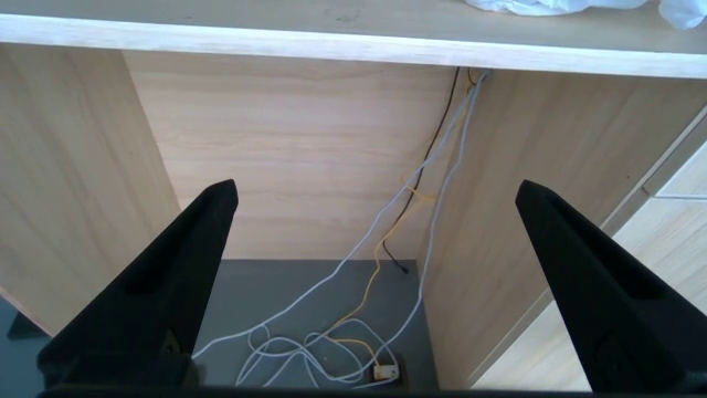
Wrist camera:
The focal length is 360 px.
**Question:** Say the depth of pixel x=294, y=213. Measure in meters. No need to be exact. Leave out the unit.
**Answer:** 1.13

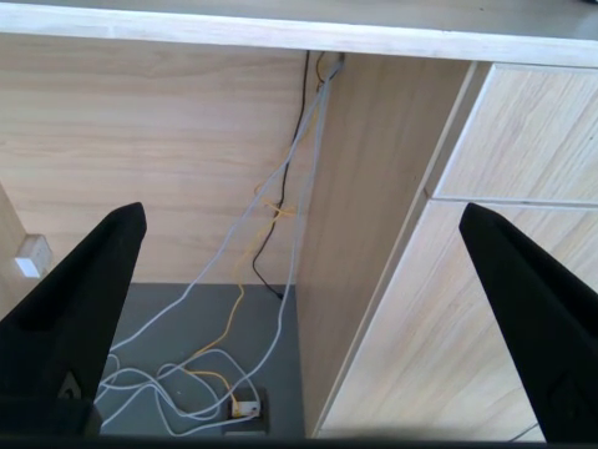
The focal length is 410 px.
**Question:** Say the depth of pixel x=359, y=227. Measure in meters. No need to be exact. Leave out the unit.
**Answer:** 0.62

